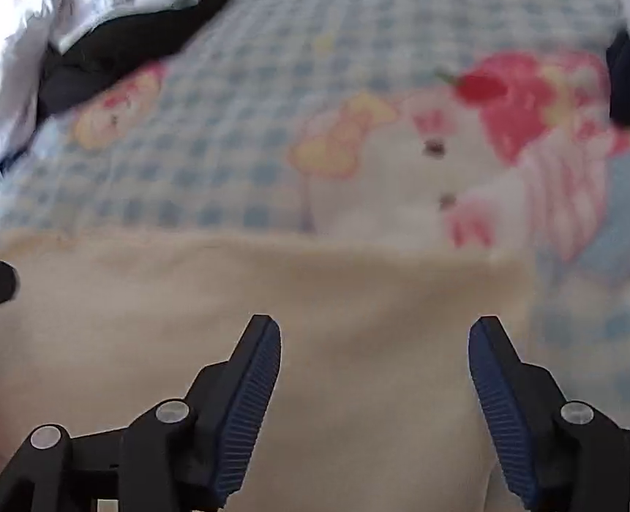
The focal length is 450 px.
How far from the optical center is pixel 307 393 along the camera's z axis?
0.147 meters

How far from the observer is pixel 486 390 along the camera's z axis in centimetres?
9.6

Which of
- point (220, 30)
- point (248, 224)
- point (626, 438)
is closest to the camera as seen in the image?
point (626, 438)

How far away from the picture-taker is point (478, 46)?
260mm

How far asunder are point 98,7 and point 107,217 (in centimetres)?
30.1

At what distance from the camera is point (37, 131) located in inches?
13.74

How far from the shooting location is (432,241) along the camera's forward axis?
19.0 centimetres

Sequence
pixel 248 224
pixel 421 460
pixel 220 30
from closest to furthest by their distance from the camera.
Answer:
pixel 421 460 < pixel 248 224 < pixel 220 30

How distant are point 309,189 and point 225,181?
0.164 feet

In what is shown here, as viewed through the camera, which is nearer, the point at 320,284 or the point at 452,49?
the point at 320,284

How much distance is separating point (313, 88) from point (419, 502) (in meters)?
0.238

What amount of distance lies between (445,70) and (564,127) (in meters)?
0.084

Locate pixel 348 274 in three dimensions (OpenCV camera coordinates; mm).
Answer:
(12, 7, 161)

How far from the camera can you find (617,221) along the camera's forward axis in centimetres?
16.2

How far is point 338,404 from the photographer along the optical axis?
142 mm

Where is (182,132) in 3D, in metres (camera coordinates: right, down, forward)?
(-0.088, -0.078, 0.278)

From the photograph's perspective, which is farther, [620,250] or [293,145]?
[293,145]

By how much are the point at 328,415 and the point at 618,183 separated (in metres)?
0.163

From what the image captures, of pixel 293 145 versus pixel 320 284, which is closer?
pixel 320 284

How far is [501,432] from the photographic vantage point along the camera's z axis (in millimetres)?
83

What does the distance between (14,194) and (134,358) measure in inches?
8.74

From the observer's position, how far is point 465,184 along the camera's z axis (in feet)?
0.666

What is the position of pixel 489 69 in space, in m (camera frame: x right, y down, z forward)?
(0.106, -0.114, 0.245)
